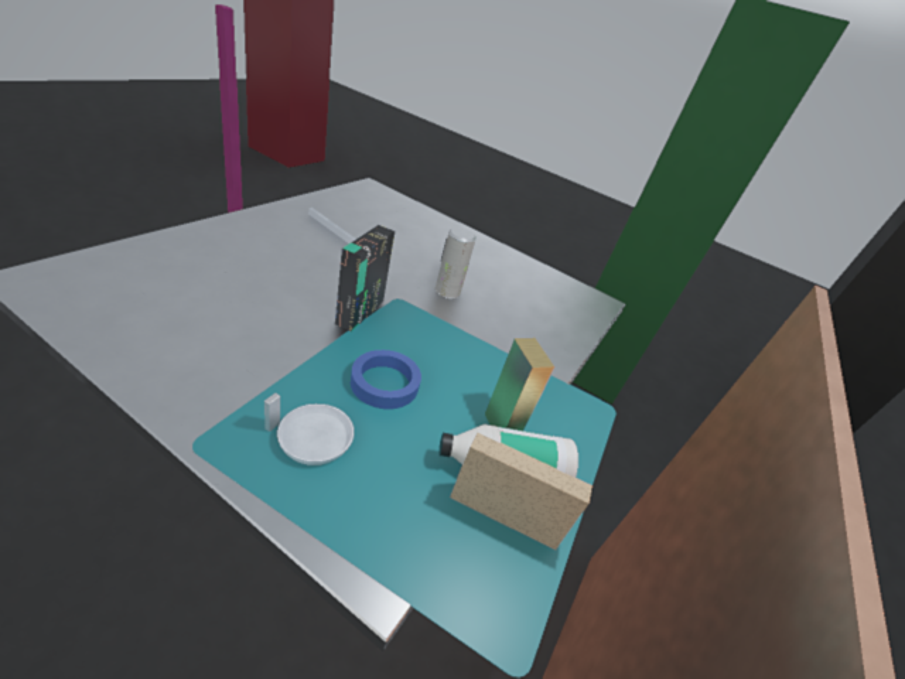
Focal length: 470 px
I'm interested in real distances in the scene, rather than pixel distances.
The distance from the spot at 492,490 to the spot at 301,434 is 10 inches.
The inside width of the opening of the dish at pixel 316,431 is 3 inches.
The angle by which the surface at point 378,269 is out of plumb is 0 degrees.
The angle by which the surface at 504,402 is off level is 90 degrees.
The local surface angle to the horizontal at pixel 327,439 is 0 degrees.
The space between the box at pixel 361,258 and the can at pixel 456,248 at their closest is 5 inches.
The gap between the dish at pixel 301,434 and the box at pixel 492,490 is 6 inches.
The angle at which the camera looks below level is 37 degrees.
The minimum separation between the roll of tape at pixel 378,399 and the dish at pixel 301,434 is 2 inches.
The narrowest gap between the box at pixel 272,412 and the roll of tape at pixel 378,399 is 4 inches.
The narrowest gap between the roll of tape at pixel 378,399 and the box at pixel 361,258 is 3 inches.
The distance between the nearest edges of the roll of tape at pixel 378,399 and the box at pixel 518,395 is 4 inches.
